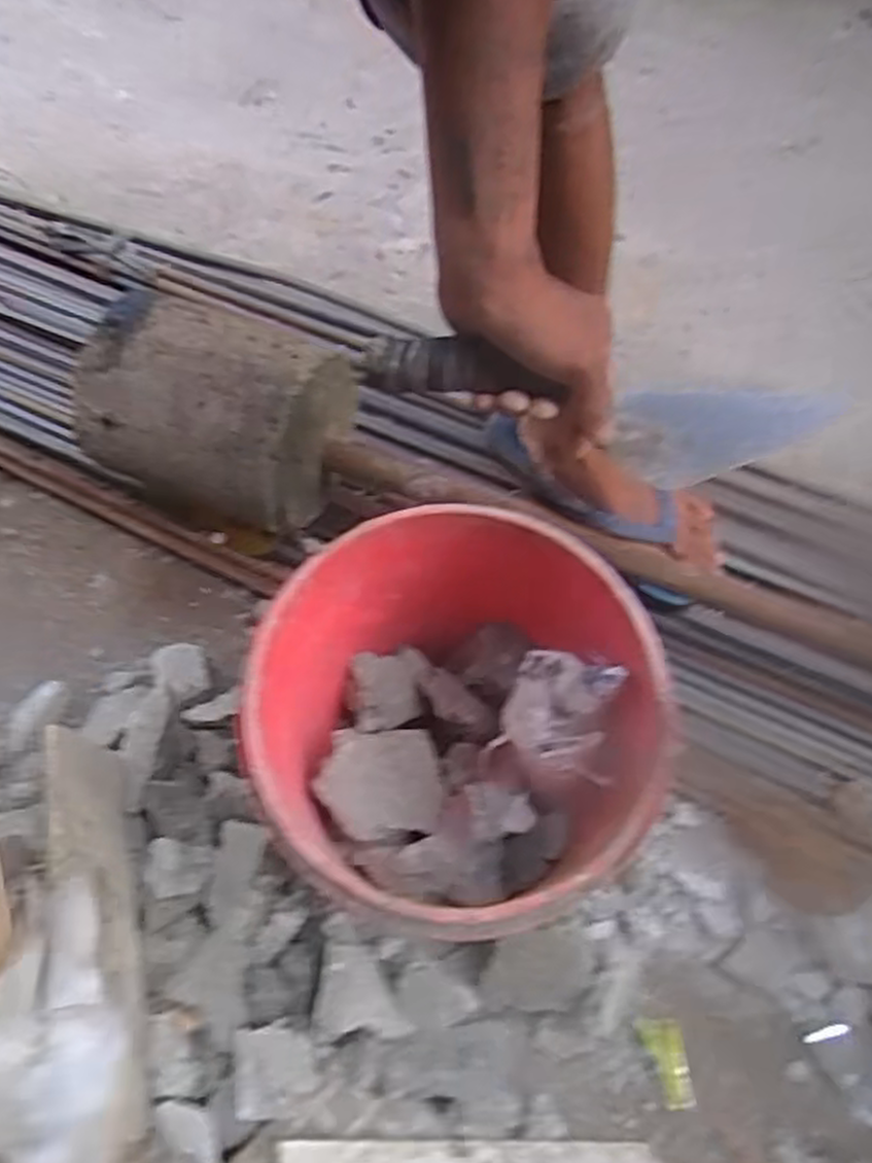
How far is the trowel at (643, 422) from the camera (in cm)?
45.6
